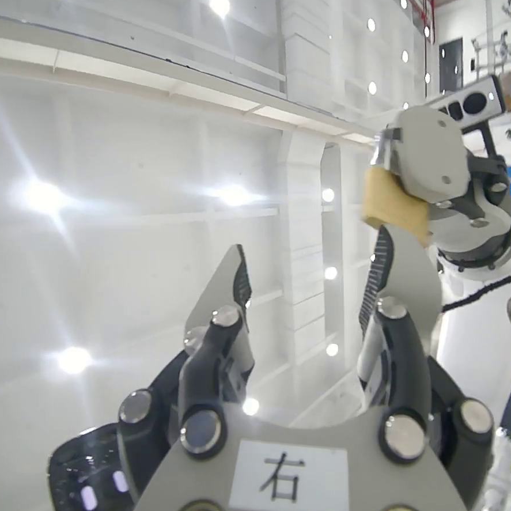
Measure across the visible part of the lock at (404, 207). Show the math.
True size ≈ 4.0 cm
Endpoints: (363, 191), (427, 216)
Apparent size = sqrt((427 - 363)^2 + (216 - 191)^2) = 69 px
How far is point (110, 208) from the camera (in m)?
3.722
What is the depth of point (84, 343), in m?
3.617
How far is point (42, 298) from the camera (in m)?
3.294
